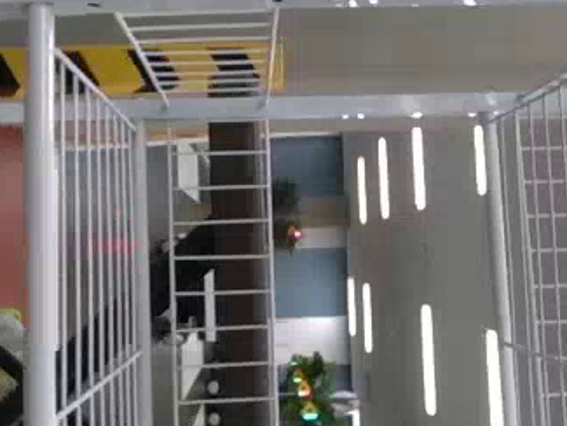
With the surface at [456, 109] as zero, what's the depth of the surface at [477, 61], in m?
The surface at [477, 61] is 1.03 m farther back.
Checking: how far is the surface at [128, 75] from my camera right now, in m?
That's 1.56 m.
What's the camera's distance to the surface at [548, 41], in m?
1.57 m or so.
